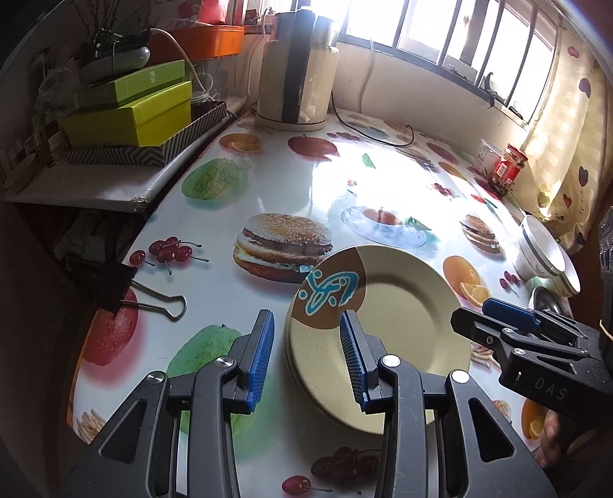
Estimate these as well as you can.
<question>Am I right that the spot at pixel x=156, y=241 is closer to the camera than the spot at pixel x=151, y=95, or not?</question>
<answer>Yes.</answer>
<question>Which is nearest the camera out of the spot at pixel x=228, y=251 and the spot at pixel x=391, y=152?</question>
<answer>The spot at pixel x=228, y=251.</answer>
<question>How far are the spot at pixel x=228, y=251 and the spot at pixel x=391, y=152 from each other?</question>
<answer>I get 36.6 centimetres.</answer>
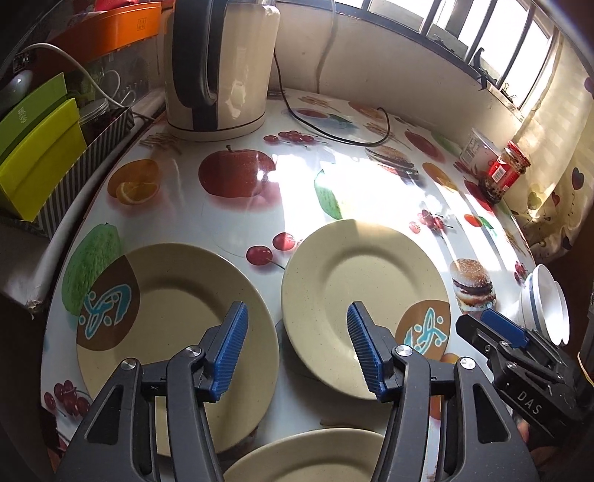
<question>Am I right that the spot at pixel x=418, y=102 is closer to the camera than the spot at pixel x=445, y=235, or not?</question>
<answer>No.</answer>
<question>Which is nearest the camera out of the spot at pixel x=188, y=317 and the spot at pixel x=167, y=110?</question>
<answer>The spot at pixel x=188, y=317.</answer>
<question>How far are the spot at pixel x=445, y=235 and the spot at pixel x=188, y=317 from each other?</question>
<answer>I get 28.5 centimetres.</answer>
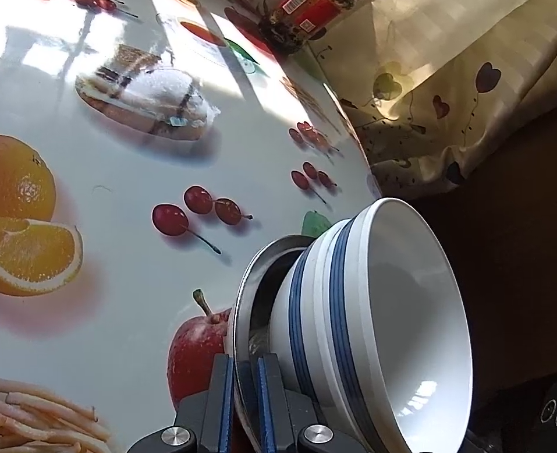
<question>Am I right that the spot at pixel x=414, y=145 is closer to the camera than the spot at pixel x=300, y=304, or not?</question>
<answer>No.</answer>
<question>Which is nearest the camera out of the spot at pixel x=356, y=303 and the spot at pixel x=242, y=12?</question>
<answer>The spot at pixel x=356, y=303.</answer>
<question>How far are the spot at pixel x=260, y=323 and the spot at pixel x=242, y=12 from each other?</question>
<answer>I get 42.2 centimetres.</answer>
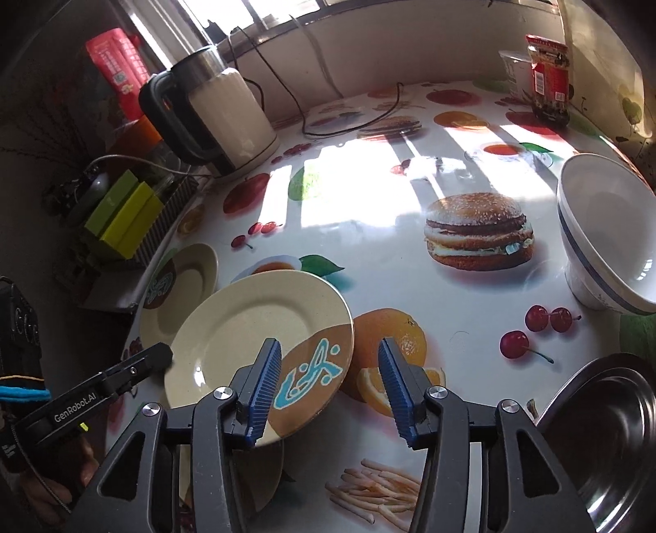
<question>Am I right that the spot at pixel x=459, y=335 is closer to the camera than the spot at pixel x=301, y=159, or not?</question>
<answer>Yes.</answer>
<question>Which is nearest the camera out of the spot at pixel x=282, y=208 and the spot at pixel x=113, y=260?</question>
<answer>The spot at pixel x=282, y=208.</answer>
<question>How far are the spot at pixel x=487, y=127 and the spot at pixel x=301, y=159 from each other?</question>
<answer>I get 26.3 centimetres.</answer>
